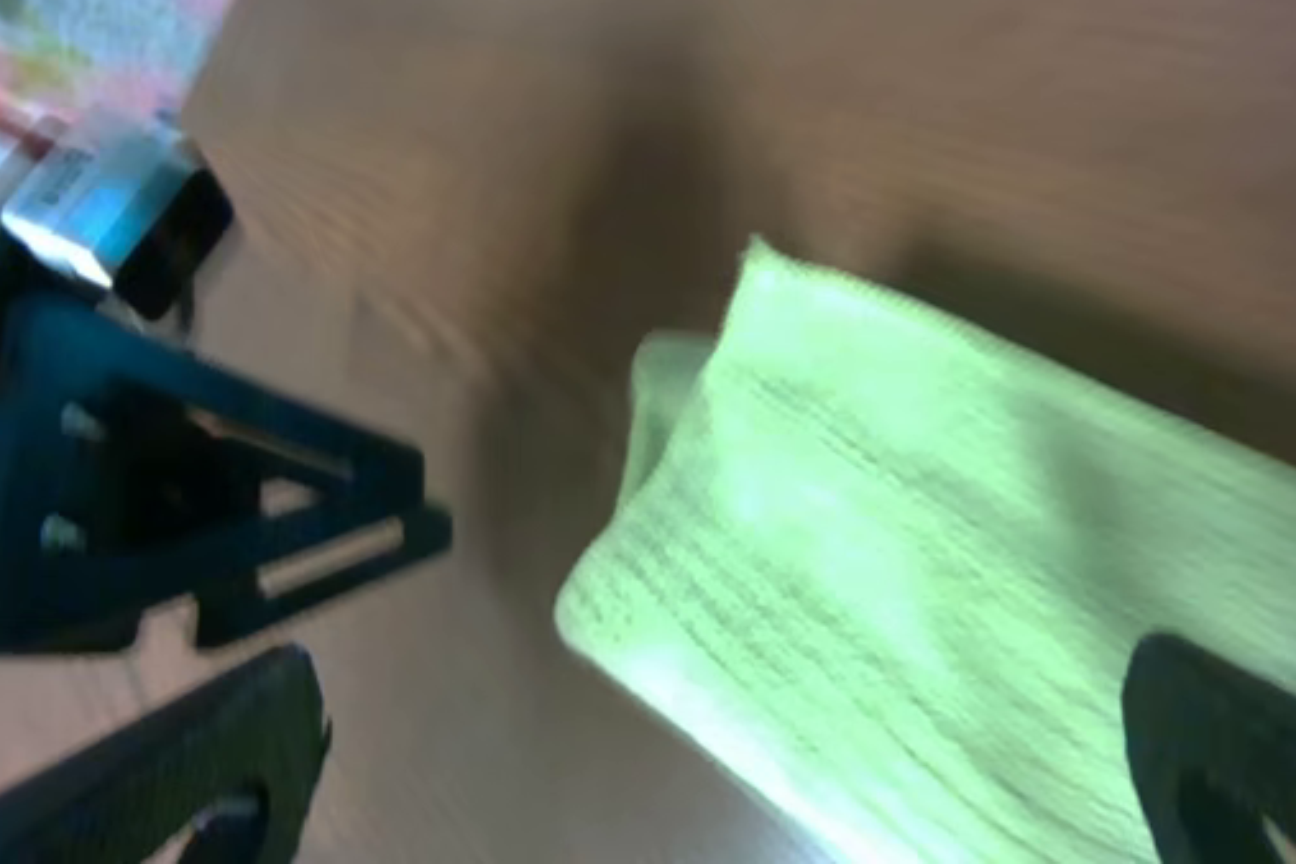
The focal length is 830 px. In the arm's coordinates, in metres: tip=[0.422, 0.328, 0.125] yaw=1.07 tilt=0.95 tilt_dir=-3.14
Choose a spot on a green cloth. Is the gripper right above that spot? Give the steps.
Green cloth: pixel (921, 520)
Where the gripper would land: (982, 710)
Error right in the picture ≈ -0.008 m
Error up in the picture ≈ 0.041 m
Picture right, in the arm's axes = (cos(yaw), sin(yaw)) = (cos(1.07), sin(1.07)) = (0.480, 0.877)
Picture up, in the arm's axes = (-sin(yaw), cos(yaw)) = (-0.877, 0.480)
Move = error right × picture right + error up × picture up = -0.008 × (0.480, 0.877) + 0.041 × (-0.877, 0.480) = (-0.040, 0.013) m
Goal = tip + move = (0.422, 0.328) + (-0.040, 0.013) = (0.382, 0.341) m
Length of the move = √((-0.040)² + 0.013²) = 0.042 m
Lined up (within 0.02 m)? 0.042 ≥ 0.02, so no
